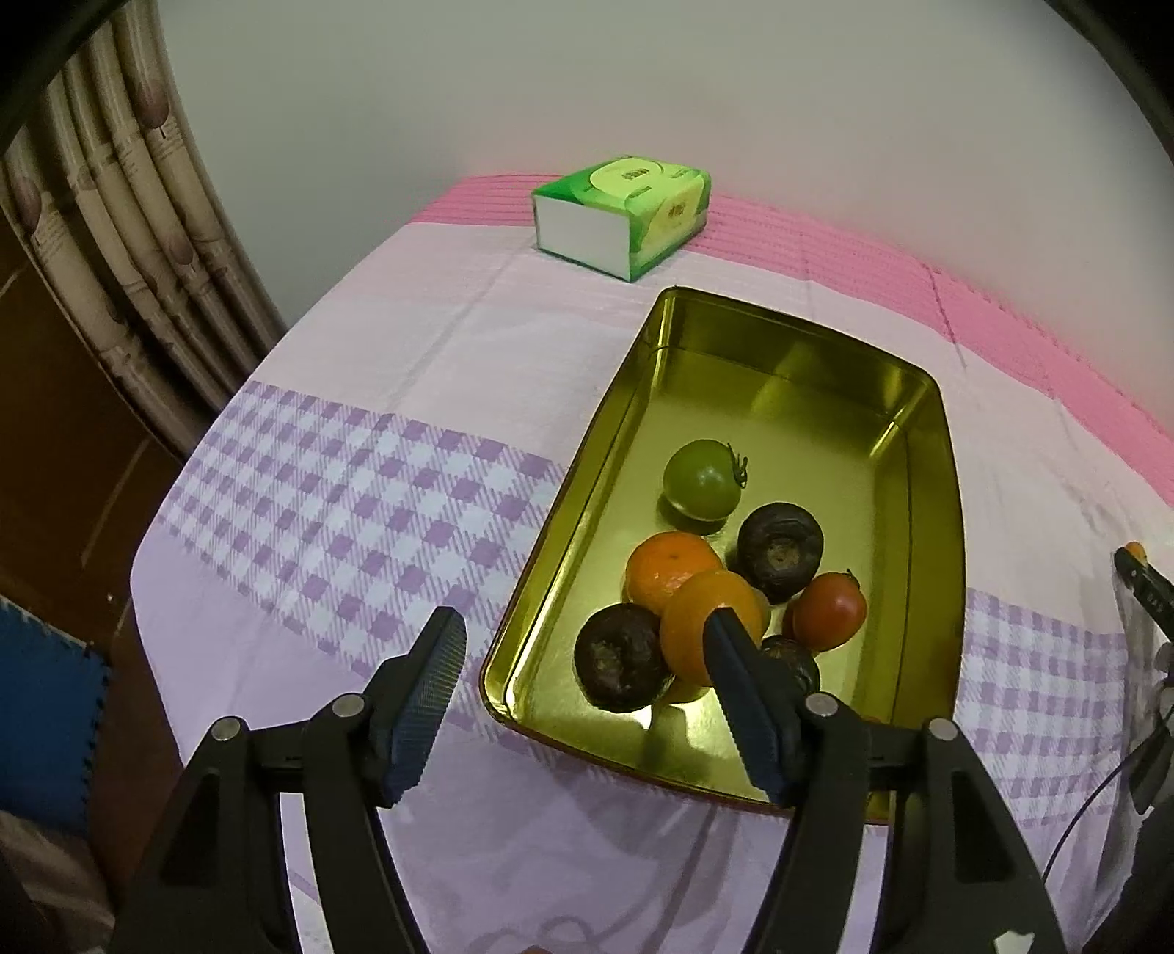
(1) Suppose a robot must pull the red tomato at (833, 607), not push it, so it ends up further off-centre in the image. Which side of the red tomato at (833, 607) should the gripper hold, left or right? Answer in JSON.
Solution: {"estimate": "right"}
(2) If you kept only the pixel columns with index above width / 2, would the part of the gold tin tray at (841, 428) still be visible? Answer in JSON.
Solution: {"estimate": "yes"}
